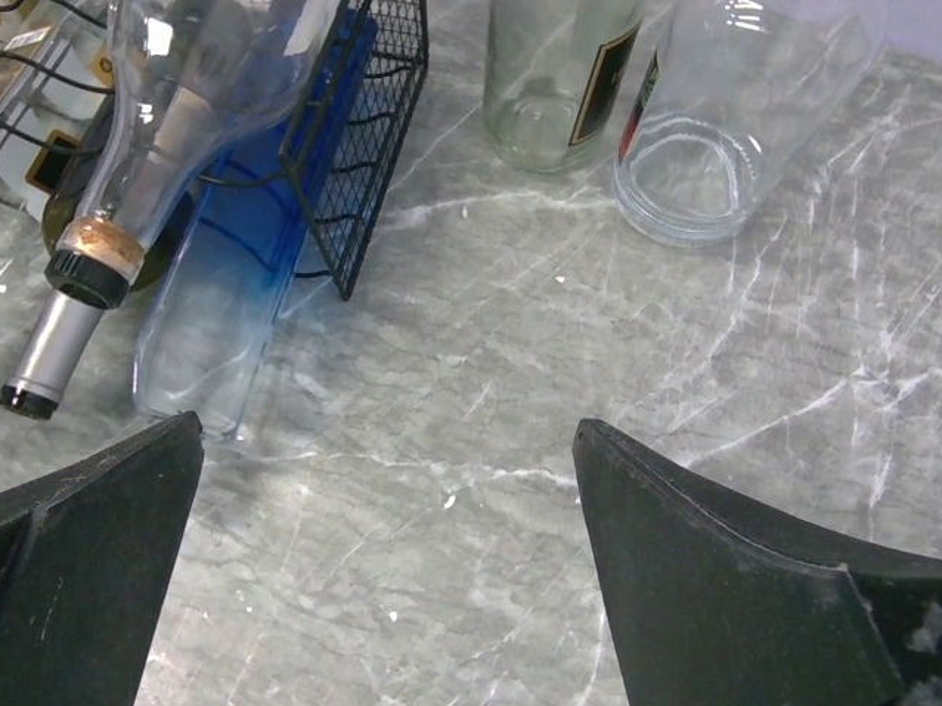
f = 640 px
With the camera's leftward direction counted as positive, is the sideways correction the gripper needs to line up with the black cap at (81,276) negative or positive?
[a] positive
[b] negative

a

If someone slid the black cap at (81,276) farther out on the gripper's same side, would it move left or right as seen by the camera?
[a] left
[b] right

a

